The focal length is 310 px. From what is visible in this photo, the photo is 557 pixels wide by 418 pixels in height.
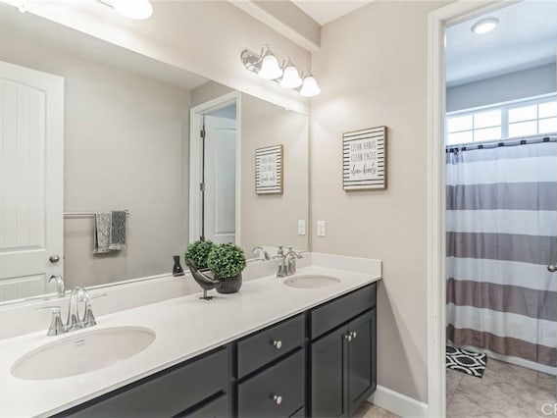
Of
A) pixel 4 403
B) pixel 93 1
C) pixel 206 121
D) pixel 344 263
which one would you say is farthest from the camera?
pixel 344 263

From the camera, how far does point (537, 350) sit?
8.00 feet

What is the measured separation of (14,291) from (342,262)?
1.72 metres

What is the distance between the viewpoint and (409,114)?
186 centimetres

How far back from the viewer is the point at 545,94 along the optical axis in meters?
2.77

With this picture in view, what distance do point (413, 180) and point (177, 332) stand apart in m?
1.49

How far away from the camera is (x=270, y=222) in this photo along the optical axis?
2.14m

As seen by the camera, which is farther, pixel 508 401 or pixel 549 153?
pixel 549 153

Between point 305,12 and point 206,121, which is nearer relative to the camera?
point 206,121

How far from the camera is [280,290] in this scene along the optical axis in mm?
1672

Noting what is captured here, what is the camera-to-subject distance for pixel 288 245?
7.37ft

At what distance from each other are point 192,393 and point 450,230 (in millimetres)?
2700

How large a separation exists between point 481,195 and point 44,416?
10.2 feet

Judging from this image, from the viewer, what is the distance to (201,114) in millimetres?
1705

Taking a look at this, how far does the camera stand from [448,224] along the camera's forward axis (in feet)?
9.56

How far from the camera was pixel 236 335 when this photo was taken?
1103mm

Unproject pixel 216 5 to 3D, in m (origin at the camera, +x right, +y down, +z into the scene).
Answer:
(-0.34, -1.11, 1.72)

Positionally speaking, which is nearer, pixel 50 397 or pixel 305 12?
pixel 50 397

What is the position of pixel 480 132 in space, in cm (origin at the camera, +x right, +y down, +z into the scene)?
(203, -77, 315)

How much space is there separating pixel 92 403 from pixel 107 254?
71 centimetres

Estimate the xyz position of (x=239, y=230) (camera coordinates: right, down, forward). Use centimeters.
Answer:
(-24, 13, 196)

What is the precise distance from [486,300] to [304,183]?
6.22ft

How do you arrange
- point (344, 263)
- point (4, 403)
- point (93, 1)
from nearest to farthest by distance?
point (4, 403) < point (93, 1) < point (344, 263)
